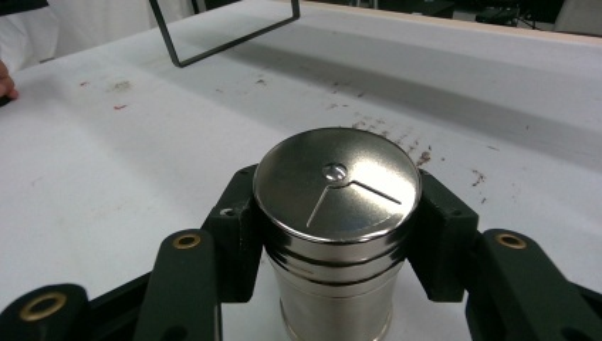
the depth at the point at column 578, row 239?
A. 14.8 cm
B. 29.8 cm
A
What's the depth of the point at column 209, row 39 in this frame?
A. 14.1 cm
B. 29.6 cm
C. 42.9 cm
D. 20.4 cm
C
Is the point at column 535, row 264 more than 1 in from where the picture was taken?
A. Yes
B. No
A
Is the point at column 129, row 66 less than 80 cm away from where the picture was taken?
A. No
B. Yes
B
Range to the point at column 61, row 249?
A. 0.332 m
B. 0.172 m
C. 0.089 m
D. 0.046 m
B
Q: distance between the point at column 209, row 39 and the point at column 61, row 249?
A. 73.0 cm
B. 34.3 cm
B
